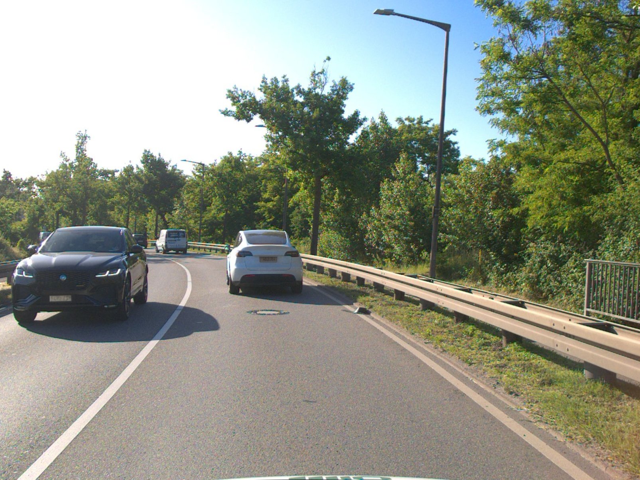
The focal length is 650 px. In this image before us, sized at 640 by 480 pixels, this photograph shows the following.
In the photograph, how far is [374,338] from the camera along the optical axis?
9703mm

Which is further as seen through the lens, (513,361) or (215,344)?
(215,344)

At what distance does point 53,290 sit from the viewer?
11.2 m

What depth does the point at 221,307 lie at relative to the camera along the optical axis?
13582 millimetres

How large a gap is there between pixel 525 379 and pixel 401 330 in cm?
396

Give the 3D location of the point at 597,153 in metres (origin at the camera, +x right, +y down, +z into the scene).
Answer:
(6.42, -1.92, 15.05)

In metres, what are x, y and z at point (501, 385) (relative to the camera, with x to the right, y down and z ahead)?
(1.80, 1.38, 6.49)

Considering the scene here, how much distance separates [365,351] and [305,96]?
20.3 m

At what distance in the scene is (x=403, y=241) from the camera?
108ft

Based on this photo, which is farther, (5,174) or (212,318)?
(5,174)

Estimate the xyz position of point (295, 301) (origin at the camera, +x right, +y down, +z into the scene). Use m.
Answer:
(-0.58, 1.35, 15.07)

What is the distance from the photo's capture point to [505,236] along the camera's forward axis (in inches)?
701

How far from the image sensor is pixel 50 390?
6.43m

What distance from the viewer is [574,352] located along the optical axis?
590 cm

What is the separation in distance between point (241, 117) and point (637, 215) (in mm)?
17703

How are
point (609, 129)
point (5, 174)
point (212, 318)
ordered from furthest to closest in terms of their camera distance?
point (5, 174)
point (609, 129)
point (212, 318)

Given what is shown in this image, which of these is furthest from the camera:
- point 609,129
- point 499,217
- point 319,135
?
point 319,135

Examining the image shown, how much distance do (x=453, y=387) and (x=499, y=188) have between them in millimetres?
13377

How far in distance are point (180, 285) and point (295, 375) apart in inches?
516

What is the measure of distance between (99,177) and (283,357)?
2037 inches

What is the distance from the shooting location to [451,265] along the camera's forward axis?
23.3m

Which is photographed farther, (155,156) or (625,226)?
(155,156)

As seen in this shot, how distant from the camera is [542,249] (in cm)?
1587
